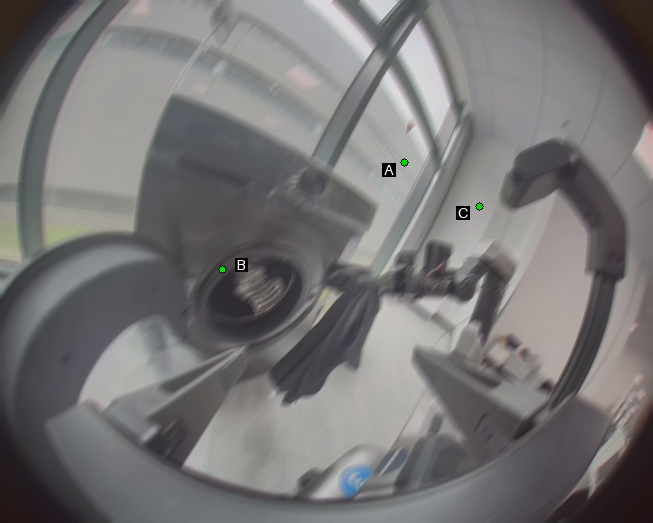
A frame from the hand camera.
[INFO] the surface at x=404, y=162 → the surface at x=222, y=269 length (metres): 1.926
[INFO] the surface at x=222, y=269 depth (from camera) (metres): 0.337
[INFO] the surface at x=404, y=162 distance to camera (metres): 1.592
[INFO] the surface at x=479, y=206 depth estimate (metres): 1.784
